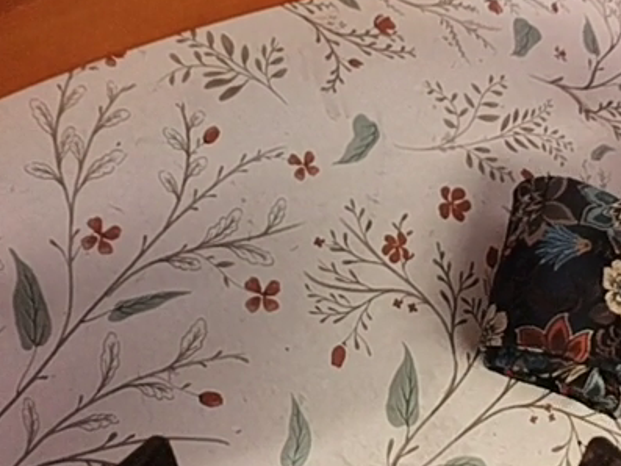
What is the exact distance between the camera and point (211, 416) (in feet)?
0.583

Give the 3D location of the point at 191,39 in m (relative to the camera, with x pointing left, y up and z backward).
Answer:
(0.052, 0.081, -0.213)

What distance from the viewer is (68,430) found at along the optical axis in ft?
0.533

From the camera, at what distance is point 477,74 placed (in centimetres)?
25.1

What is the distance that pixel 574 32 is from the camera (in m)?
0.286

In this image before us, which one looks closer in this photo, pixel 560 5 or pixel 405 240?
pixel 405 240

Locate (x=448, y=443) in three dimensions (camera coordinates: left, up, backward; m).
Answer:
(-0.053, -0.085, -0.197)

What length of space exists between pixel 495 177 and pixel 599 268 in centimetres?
8.0

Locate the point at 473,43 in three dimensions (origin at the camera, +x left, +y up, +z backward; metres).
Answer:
(-0.084, 0.099, -0.257)

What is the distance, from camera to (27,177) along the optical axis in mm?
181

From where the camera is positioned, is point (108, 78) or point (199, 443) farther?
point (108, 78)

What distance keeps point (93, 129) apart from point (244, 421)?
0.399ft

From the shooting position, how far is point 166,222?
0.191m

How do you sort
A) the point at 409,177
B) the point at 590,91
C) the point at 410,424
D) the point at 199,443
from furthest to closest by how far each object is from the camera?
1. the point at 590,91
2. the point at 409,177
3. the point at 410,424
4. the point at 199,443

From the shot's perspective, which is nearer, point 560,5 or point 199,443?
point 199,443

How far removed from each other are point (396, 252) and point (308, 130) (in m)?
0.061

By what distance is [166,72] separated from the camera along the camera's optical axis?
206 millimetres

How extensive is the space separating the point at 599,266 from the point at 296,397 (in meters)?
0.119

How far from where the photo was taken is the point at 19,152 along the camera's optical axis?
18.2cm

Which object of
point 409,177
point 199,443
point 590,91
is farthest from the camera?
point 590,91

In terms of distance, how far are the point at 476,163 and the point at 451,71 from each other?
4.9 cm

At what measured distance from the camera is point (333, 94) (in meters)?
0.224

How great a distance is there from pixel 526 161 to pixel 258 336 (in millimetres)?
154
